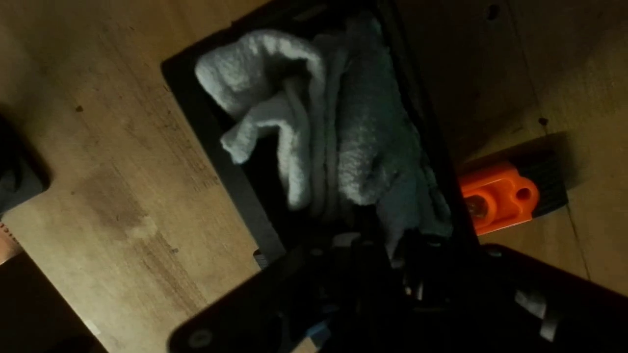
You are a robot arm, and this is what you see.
Q: From where the camera is, is the point at (570, 178) the more distant one compared to the point at (33, 242)?
A: no
Q: Depth to the point at (190, 280), please.
A: 330 mm
Q: Find the distance between the point at (418, 207) and the camera.
A: 147 mm
Q: Which is more close to camera, the point at (117, 178) or the point at (493, 169)?
A: the point at (493, 169)
Q: Estimate how far from the lens the point at (132, 43) is.
A: 259 mm
Q: Please estimate how far the point at (33, 242) lies from the point at (570, 178).
A: 455 mm
